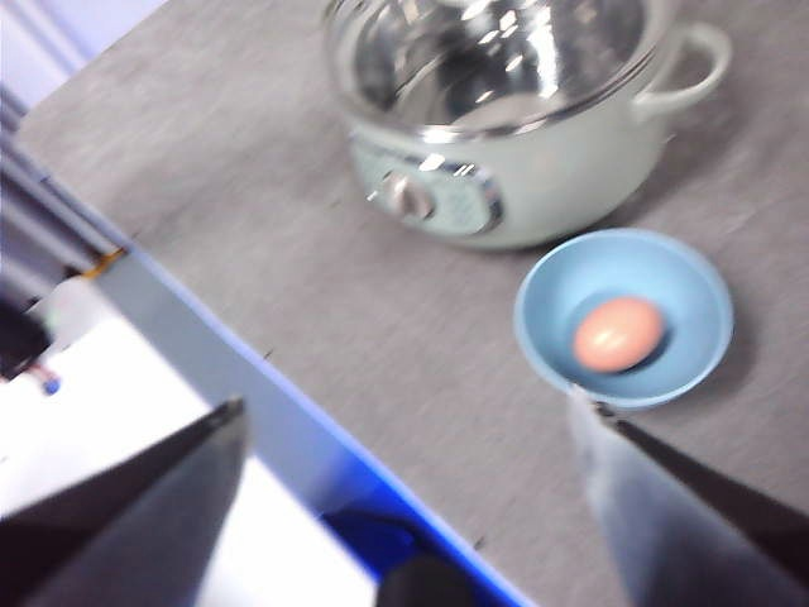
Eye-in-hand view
Tell me the sideways distance I'd have to cover to line up with the bowl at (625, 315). In cm, please. Positive means left.
Answer: -13.3
How far must you still advance to be level with the bowl? In cm, please.
Answer: 21.7
